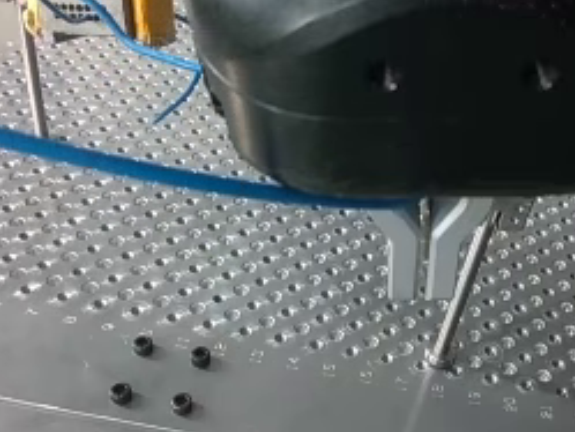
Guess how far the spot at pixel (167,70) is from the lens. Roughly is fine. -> around 60 cm
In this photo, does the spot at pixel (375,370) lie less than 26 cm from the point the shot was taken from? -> no
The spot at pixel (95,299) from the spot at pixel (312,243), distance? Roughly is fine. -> around 14 cm
